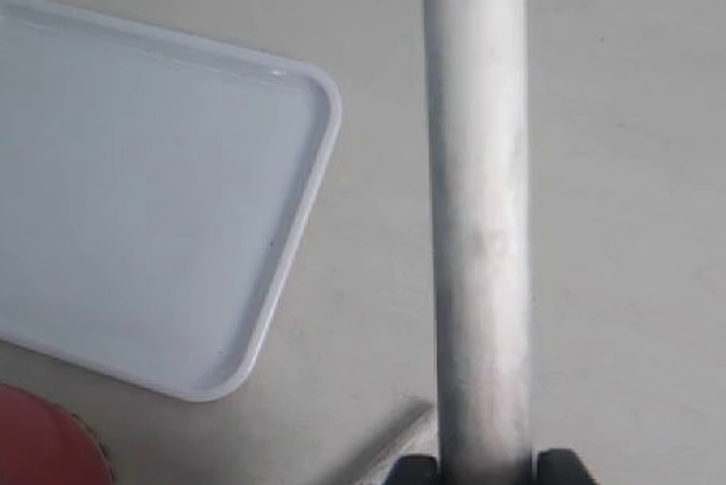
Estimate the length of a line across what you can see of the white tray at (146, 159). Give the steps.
True size ≈ 20.2 cm
Edge pixels: (82, 365), (161, 29)
Apparent size = √((161 - 82)² + (365 - 29)²) = 345 px
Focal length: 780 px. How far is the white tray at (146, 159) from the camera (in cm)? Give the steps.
Depth = focal length × true size / apparent size = 780 × 20.2 / 345 = 45.7 cm
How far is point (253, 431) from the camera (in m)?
0.417
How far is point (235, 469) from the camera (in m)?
0.414
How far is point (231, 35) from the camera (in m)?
0.466
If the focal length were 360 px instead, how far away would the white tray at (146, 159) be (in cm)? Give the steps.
Depth = focal length × true size / apparent size = 360 × 20.2 / 345 = 21.1 cm
